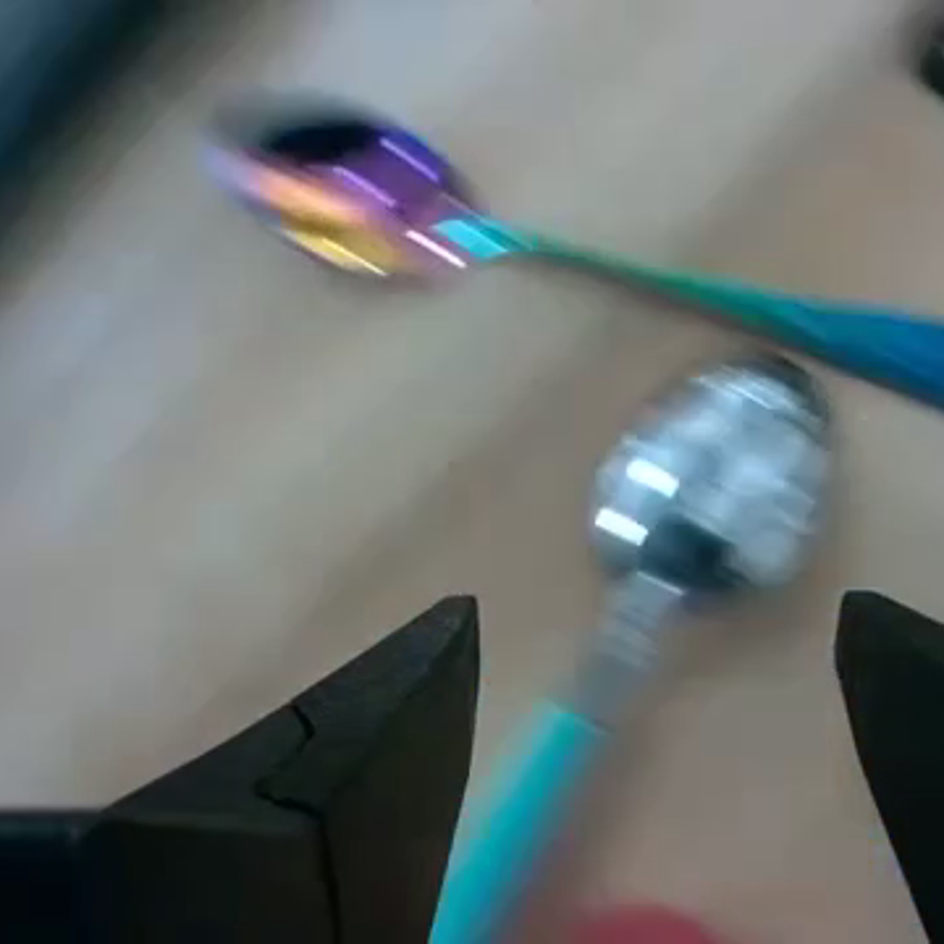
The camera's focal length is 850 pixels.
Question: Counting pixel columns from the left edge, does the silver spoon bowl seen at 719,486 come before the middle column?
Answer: no

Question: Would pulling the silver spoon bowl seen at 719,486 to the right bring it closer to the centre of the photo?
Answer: no

